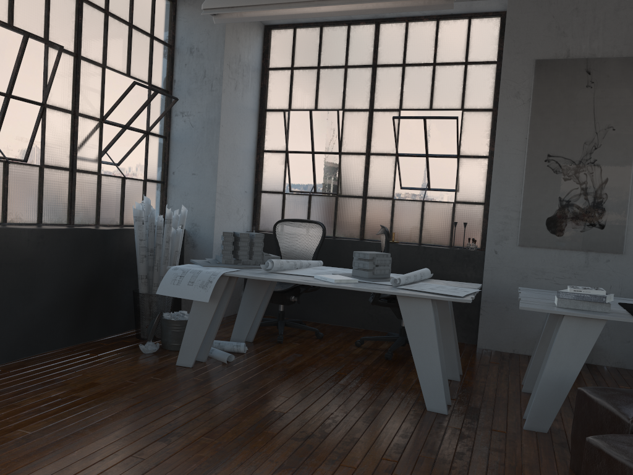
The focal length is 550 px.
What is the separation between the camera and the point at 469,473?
2479 mm

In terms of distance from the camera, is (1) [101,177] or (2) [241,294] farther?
(2) [241,294]

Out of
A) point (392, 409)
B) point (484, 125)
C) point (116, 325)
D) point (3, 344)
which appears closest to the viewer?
point (392, 409)

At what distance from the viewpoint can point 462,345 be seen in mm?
5166

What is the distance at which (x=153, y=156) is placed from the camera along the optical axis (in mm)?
5361

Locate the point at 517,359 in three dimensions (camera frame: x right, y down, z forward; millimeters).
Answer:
(1745, 924, 4767)

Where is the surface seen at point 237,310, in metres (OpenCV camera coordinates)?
(-0.87, 0.63, 6.00)

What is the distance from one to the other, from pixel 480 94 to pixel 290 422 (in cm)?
381

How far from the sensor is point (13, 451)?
239 centimetres

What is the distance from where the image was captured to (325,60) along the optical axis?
19.1 feet

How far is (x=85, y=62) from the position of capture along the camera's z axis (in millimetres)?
4440

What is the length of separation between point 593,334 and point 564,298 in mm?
254

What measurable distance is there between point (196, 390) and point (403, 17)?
4.18m

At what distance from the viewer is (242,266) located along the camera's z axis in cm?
405

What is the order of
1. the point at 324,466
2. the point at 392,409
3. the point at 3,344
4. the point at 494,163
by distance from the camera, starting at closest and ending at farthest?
the point at 324,466, the point at 392,409, the point at 3,344, the point at 494,163

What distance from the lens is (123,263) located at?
4.68 meters

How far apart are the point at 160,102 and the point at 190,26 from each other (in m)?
0.97

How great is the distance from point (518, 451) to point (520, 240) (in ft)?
8.39

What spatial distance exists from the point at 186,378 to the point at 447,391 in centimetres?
167

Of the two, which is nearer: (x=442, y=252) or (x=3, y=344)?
(x=3, y=344)

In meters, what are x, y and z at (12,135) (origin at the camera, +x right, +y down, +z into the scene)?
(-2.20, -0.85, 3.97)

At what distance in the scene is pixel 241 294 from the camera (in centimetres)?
606

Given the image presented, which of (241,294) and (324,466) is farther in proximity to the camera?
(241,294)
